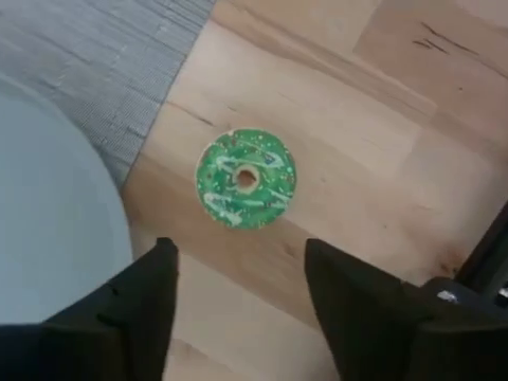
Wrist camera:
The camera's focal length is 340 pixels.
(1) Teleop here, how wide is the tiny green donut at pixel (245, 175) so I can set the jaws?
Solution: That'd be about 47 millimetres.
